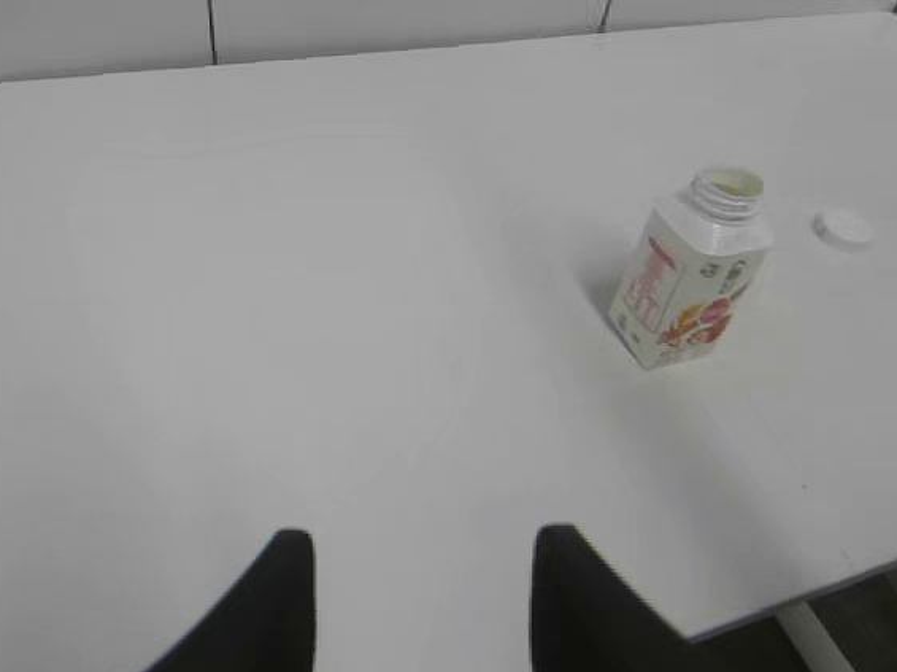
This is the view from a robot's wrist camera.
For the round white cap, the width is 4 cm.
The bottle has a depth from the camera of 43 cm.
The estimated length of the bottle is 13 cm.
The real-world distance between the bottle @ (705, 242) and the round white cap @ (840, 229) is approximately 25 cm.
